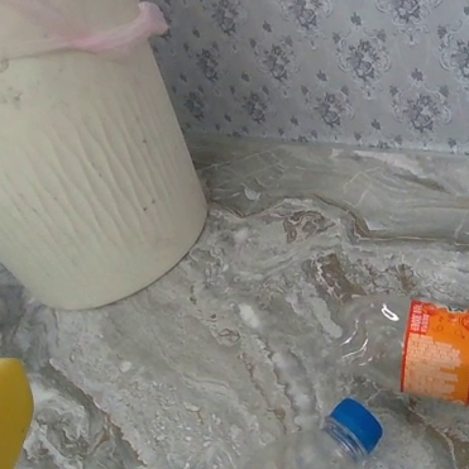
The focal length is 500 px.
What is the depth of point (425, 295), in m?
0.39
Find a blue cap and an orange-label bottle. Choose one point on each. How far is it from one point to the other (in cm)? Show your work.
Blue cap: pixel (350, 415), depth: about 28.5 cm
Orange-label bottle: pixel (438, 364), depth: about 29.2 cm
Offset in the image plane: about 5.9 cm
Depth offset = 29.2 - 28.5 = 0.7 cm
Straight-line distance = sqrt(offset in the image plane^2 + depth offset^2) = sqrt(5.9^2 + 0.7^2) = 5.9 cm
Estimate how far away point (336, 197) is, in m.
0.52
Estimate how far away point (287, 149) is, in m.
0.63
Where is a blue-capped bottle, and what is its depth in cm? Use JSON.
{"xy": [317, 462], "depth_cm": 31.3}
